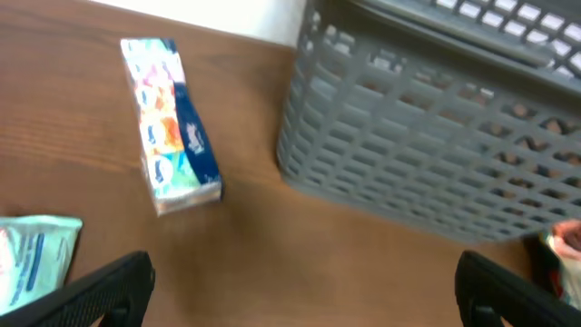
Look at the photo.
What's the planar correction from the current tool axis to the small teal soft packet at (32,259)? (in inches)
left 8.6, down 4.3
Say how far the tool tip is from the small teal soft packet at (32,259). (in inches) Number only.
10.6
